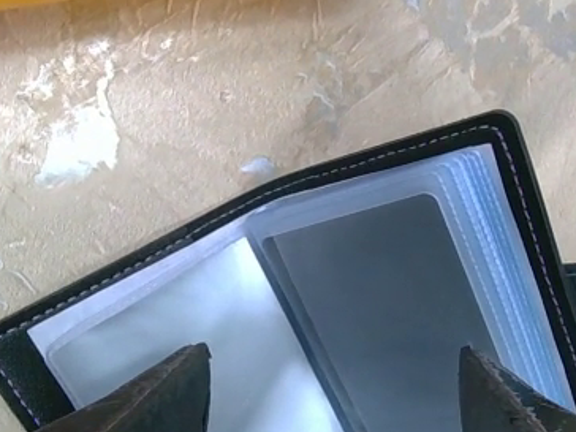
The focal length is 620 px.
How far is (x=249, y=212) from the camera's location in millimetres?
175

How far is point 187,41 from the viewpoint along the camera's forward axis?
173 mm

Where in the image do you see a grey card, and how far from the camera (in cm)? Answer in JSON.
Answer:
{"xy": [380, 333], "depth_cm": 16.4}

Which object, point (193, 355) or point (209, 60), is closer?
point (193, 355)

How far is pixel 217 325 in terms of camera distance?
16.8cm

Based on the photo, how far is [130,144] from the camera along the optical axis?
0.17m

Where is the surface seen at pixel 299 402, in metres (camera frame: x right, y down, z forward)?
(0.003, 0.054, 0.178)

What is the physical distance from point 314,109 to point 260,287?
0.06m

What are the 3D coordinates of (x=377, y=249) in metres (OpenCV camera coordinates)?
(0.023, 0.008, 0.154)

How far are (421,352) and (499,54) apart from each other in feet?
0.37

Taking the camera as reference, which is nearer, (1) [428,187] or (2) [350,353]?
(1) [428,187]

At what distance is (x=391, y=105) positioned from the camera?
19.7 centimetres

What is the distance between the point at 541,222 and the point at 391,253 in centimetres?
3.7

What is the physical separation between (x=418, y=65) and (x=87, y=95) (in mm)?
101

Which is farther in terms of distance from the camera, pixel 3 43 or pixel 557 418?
pixel 3 43

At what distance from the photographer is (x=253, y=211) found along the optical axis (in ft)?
0.57

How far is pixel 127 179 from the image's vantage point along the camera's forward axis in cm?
16.9

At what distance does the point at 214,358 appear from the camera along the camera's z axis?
168 mm
